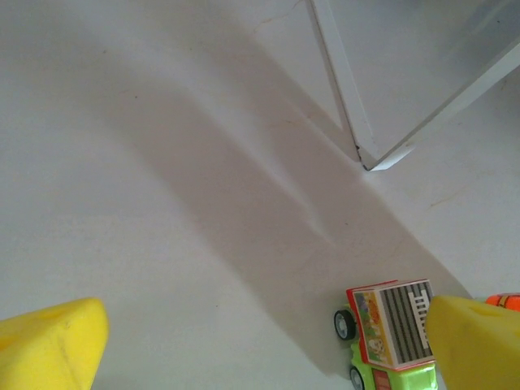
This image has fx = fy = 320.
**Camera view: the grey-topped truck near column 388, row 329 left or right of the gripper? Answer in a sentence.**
The lateral correction needed for the grey-topped truck near column 388, row 329 is to the right.

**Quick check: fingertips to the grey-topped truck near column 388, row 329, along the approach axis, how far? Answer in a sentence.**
The gripper's remaining advance to be level with the grey-topped truck near column 388, row 329 is 0.015 metres.

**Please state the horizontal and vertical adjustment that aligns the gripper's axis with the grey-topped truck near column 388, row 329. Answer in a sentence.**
Aligning the claw with the grey-topped truck near column 388, row 329 in the end effector's frame takes 0.046 metres right and 0.024 metres down.

